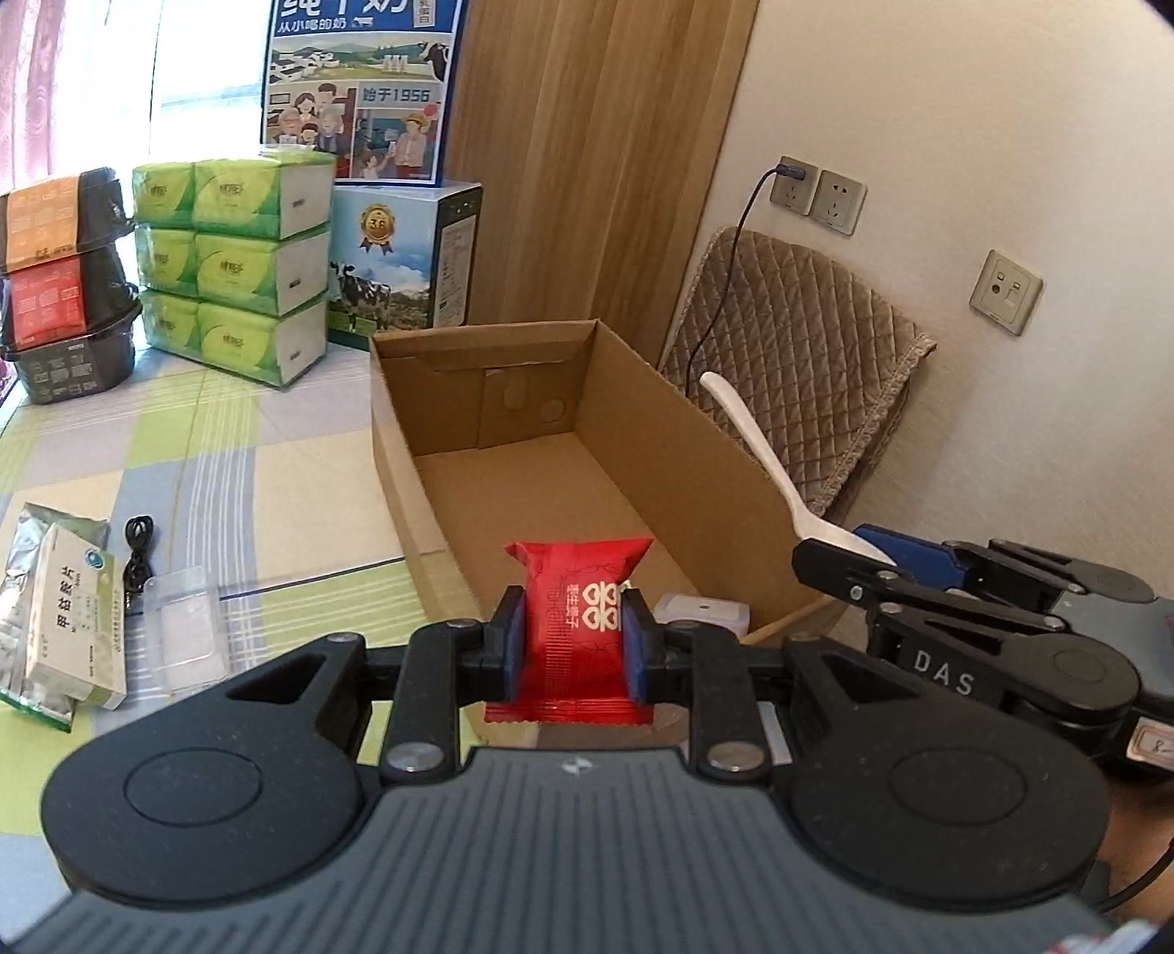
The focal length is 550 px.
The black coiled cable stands 16 millimetres high.
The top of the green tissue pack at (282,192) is 251 millimetres above the table.
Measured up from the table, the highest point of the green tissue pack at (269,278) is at 158 millimetres.
